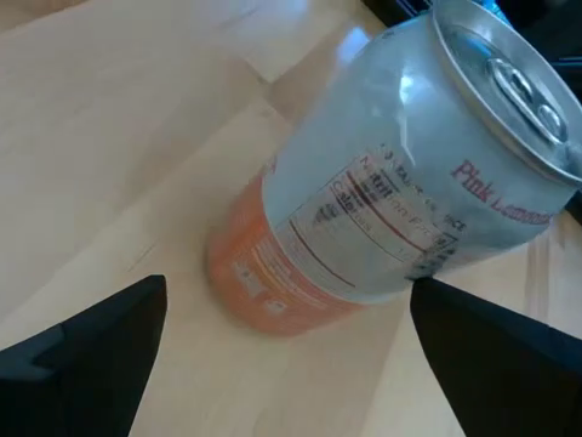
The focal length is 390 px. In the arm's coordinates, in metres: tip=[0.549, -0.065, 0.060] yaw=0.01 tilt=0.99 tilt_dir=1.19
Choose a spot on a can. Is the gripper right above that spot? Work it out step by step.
Can: at (393, 182)
Where the gripper would land: (201, 338)
Error right in the picture ≈ 0.006 m
Error up in the picture ≈ 0.017 m
Picture right, in the arm's axes = (cos(yaw), sin(yaw)) = (cos(0.01), sin(0.01)) = (1.000, 0.010)
Picture up, in the arm's axes = (-sin(yaw), cos(yaw)) = (-0.010, 1.000)
Move = error right × picture right + error up × picture up = 0.006 × (1.000, 0.010) + 0.017 × (-0.010, 1.000) = (0.006, 0.017) m
Target = tip + move = (0.549, -0.065) + (0.006, 0.017) = (0.555, -0.048) m
Distance to move = √(0.006² + 0.017²) = 0.018 m
Lined up (within 0.02 m)? 0.018 < 0.02, so yes
